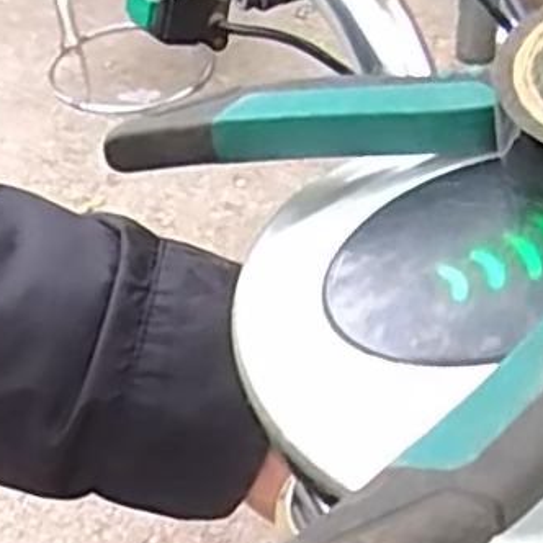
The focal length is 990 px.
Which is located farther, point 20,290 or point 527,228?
point 20,290

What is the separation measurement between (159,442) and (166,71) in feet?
6.33

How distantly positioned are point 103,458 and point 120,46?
76.26 inches

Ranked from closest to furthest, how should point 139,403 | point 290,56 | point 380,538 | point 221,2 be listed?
point 380,538 < point 139,403 < point 221,2 < point 290,56

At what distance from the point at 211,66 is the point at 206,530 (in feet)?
3.51

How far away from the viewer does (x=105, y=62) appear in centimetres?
216.2

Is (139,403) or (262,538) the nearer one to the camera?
(139,403)

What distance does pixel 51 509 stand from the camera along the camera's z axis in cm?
134.4

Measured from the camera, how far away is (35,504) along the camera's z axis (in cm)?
134.5

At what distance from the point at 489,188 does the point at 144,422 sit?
5.44 inches

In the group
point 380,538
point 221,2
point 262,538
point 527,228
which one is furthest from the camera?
point 262,538

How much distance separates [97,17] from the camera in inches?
90.67

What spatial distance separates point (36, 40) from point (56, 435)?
211.3cm

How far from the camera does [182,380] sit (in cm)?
28.9

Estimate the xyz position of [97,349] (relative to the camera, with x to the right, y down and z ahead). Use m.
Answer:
(-0.049, 0.022, 0.287)

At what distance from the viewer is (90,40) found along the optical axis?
214.2cm

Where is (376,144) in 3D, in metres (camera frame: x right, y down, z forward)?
(0.023, -0.027, 0.211)

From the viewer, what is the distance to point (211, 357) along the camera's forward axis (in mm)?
289

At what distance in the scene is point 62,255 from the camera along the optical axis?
30.1cm

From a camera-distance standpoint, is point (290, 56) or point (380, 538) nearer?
point (380, 538)

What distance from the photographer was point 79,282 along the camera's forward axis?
0.30 meters

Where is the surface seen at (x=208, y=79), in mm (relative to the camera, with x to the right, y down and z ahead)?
(-129, -397, 2062)

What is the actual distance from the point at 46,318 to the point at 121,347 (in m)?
0.02
